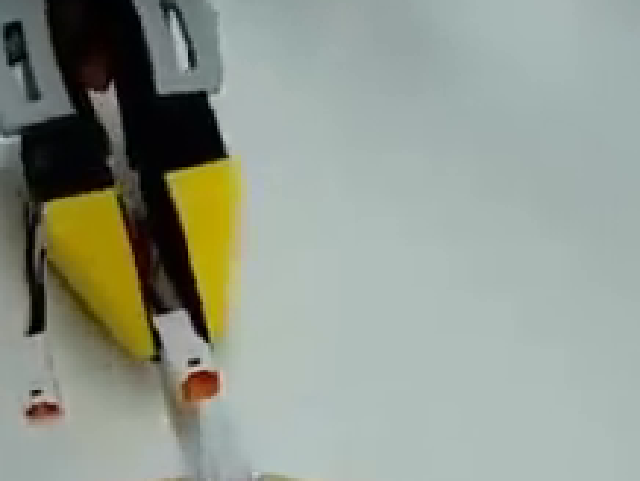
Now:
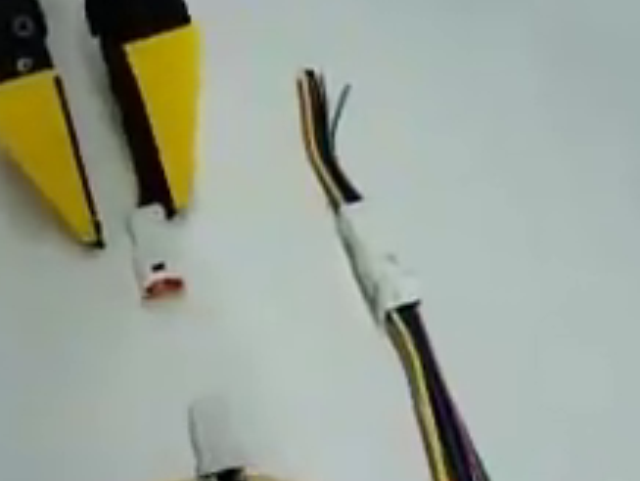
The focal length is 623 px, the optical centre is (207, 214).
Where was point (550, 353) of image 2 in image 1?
[409, 461]
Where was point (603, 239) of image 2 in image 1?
[482, 347]
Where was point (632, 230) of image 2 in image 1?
[517, 336]
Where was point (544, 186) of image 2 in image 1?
[425, 298]
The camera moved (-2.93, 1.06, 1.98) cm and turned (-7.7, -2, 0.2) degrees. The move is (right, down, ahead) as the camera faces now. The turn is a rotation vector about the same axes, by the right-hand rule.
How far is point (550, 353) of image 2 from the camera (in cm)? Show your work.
In image 1: (409, 461)
Lens distortion: too large to triangulate
Estimated depth: about 14.7 cm
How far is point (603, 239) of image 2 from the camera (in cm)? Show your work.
In image 1: (482, 347)
Lens distortion: too large to triangulate
Estimated depth: about 17.4 cm
